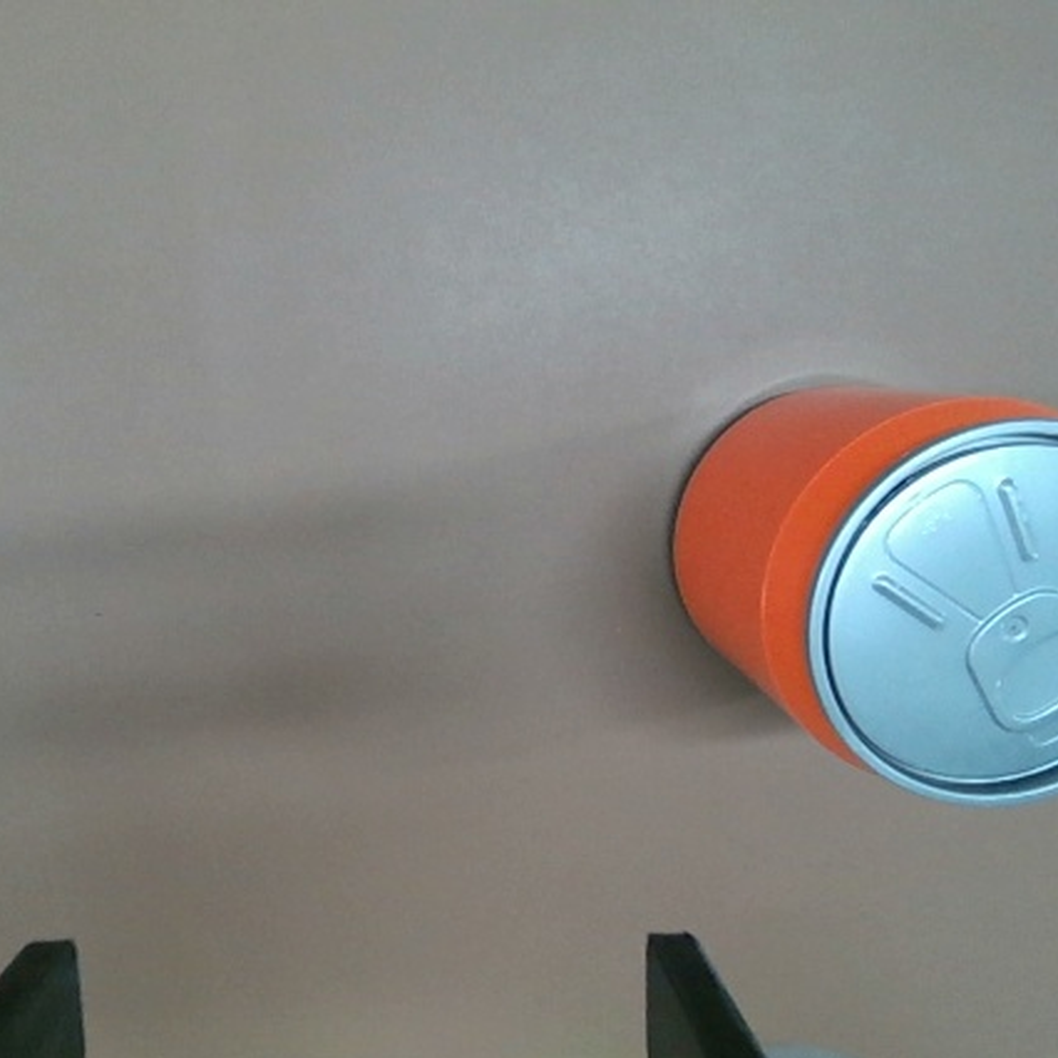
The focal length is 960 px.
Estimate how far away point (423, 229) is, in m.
0.551
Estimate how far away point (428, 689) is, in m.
0.618
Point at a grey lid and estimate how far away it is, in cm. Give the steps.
Location: (1009, 619)
Opposite edges: (998, 426), (1021, 795)
Span in the image = √((1021 - 998)² + (795 - 426)²) = 370 px
Actual span ≈ 16.1 cm
Depth = focal length × actual span / span in the image = 960 × 16.1 / 370 = 41.8 cm
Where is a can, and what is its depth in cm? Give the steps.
Location: (959, 582)
Opposite edges: (855, 764), (1020, 400)
Span in the image = √((1020 - 855)² + (764 - 400)²) = 400 px
Actual span ≈ 16.4 cm
Depth = focal length × actual span / span in the image = 960 × 16.4 / 400 = 39.4 cm
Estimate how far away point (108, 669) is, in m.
0.618
